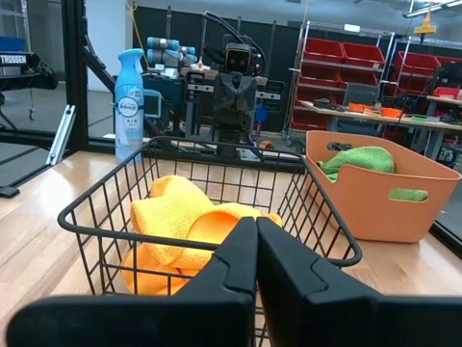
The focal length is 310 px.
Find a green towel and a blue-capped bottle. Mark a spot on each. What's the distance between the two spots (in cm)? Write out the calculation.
Green towel: pixel (372, 158), depth ≈ 59.2 cm
Blue-capped bottle: pixel (128, 85), depth ≈ 62.4 cm
Difference across the image ≈ 49.7 cm
Depth difference = 62.4 − 59.2 = 3.2 cm
Total distance = √(difference across the image² + depth difference²) = √(49.7² + 3.2²) = 49.8 cm
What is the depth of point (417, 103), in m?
3.596
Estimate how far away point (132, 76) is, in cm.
62.1
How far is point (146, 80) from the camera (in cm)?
252.2
